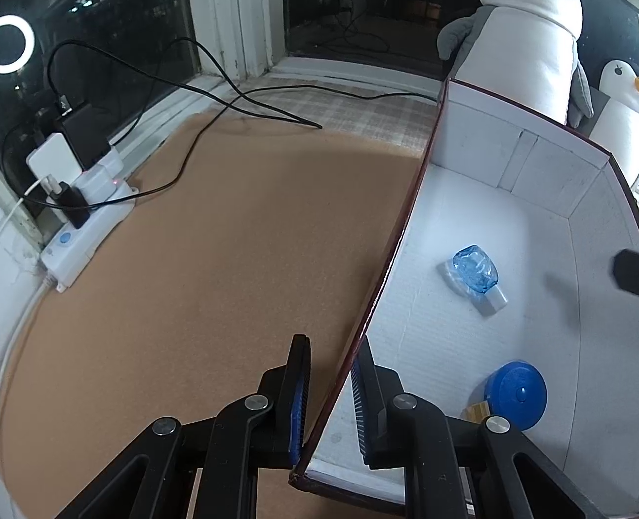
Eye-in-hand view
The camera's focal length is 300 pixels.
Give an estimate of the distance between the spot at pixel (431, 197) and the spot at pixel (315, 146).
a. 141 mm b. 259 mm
a
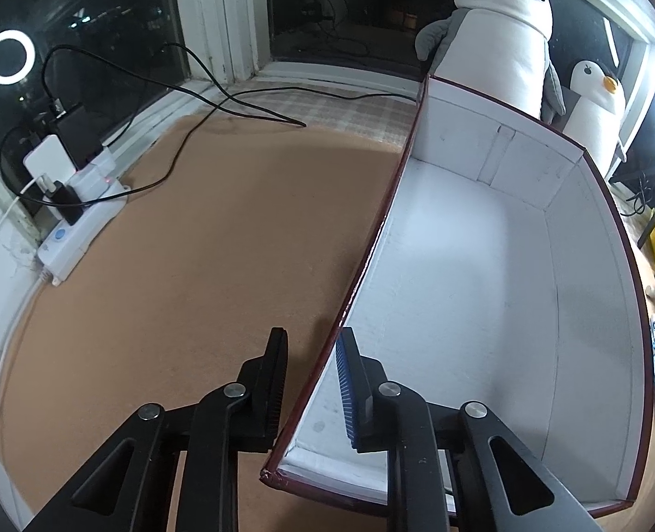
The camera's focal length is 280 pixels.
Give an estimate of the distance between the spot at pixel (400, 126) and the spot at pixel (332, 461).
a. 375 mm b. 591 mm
a
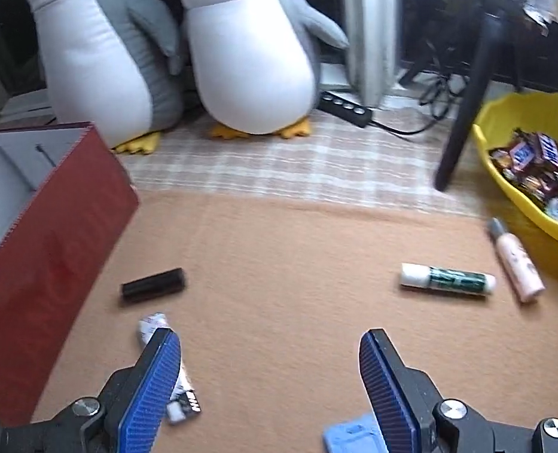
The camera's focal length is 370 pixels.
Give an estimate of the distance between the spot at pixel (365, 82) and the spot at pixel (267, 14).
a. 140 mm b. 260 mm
a
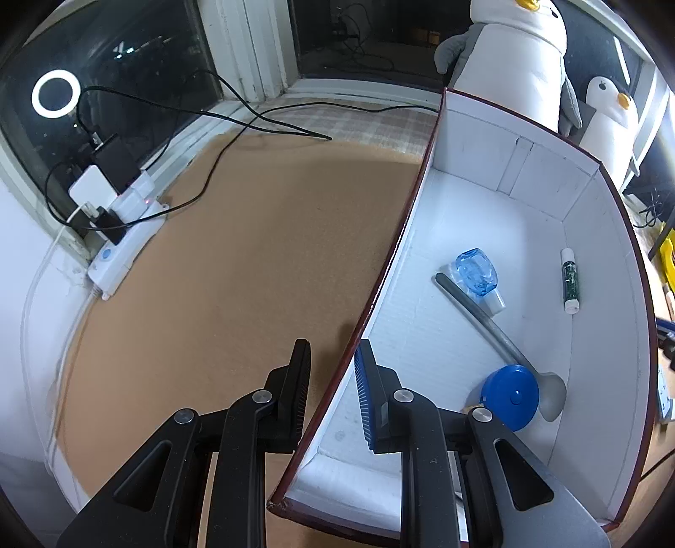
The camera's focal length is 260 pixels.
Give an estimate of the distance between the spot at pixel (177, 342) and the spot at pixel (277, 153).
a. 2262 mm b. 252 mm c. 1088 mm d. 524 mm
b
